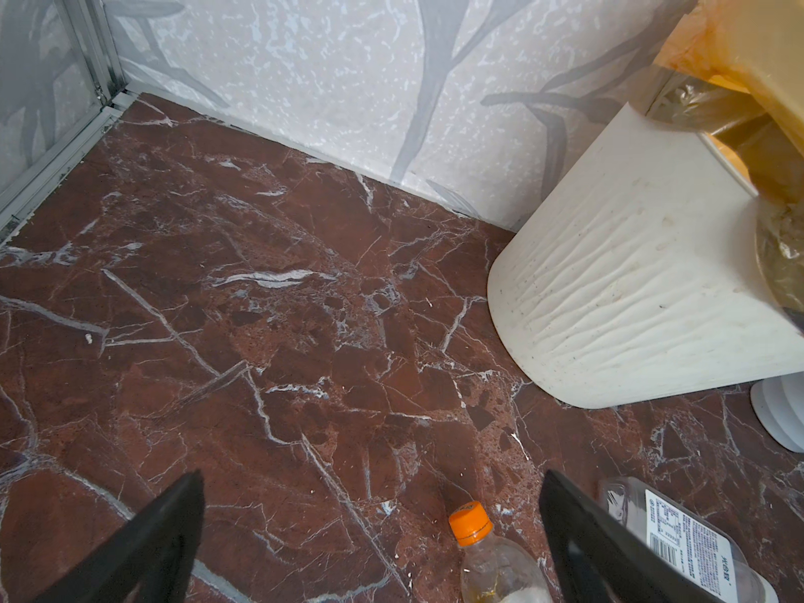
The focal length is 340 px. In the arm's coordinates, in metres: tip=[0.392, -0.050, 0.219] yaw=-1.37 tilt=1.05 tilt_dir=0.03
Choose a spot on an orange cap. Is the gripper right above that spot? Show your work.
Orange cap: at (471, 524)
Spot straight below the gripper: (287, 515)
Offset right in the image ≈ 0.136 m
Offset up in the image ≈ -0.005 m
Image right, in the arm's axes = (cos(yaw), sin(yaw)) = (cos(-1.37), sin(-1.37)) = (0.199, -0.980)
Image up, in the arm's axes = (-sin(yaw), cos(yaw)) = (0.980, 0.199)
Move = offset right × image right + offset up × image up = 0.136 × (0.199, -0.980) + (-0.005) × (0.980, 0.199) = (0.022, -0.134) m
Goal = tip + move = (0.392, -0.050) + (0.022, -0.134) = (0.414, -0.184) m
Distance to move = √(0.022² + (-0.134)²) = 0.136 m
Lined up (within 0.02 m)? 0.136 ≥ 0.02, so no
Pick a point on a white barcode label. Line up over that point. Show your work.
White barcode label: at (685, 543)
Spot straight below the gripper: (287, 515)
Offset right in the image ≈ 0.357 m
Offset up in the image ≈ -0.021 m
Image right, in the arm's axes = (cos(yaw), sin(yaw)) = (cos(-1.37), sin(-1.37)) = (0.199, -0.980)
Image up, in the arm's axes = (-sin(yaw), cos(yaw)) = (0.980, 0.199)
Move = offset right × image right + offset up × image up = 0.357 × (0.199, -0.980) + (-0.021) × (0.980, 0.199) = (0.050, -0.354) m
Goal = tip + move = (0.392, -0.050) + (0.050, -0.354) = (0.442, -0.404) m
Distance to move = √(0.050² + (-0.354)²) = 0.358 m
Lined up before moving (within 0.02 m)? 0.358 ≥ 0.02, so no
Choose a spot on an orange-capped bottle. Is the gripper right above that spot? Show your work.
Orange-capped bottle: at (501, 574)
Spot straight below the gripper: (287, 515)
Offset right in the image ≈ 0.150 m
Offset up in the image ≈ -0.035 m
Image right, in the arm's axes = (cos(yaw), sin(yaw)) = (cos(-1.37), sin(-1.37)) = (0.199, -0.980)
Image up, in the arm's axes = (-sin(yaw), cos(yaw)) = (0.980, 0.199)
Move = offset right × image right + offset up × image up = 0.150 × (0.199, -0.980) + (-0.035) × (0.980, 0.199) = (-0.004, -0.154) m
Goal = tip + move = (0.392, -0.050) + (-0.004, -0.154) = (0.388, -0.204) m
Distance to move = √((-0.004)² + (-0.154)²) = 0.154 m
Lined up (within 0.02 m)? 0.154 ≥ 0.02, so no
